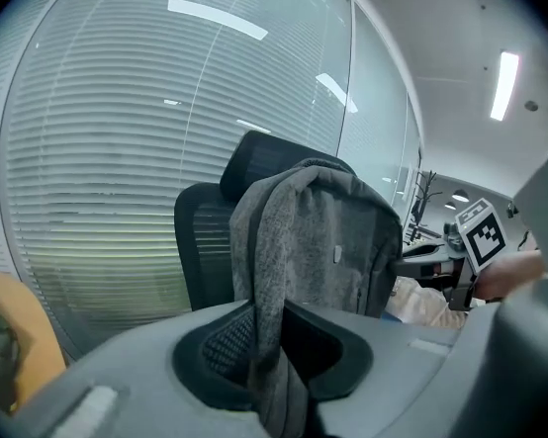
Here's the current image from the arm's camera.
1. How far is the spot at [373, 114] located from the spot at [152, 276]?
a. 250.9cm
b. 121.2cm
b.
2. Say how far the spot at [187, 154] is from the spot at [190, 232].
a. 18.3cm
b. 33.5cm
a.
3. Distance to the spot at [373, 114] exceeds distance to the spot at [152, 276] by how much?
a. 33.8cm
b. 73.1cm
a.
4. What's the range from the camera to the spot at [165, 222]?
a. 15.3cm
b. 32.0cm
b.
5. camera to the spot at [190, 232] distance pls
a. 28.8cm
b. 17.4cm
a.
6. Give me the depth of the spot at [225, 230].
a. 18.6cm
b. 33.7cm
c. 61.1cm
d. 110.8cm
b.
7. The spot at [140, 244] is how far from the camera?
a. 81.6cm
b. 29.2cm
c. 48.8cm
b.
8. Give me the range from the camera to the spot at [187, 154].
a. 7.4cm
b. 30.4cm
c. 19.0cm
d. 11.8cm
b.
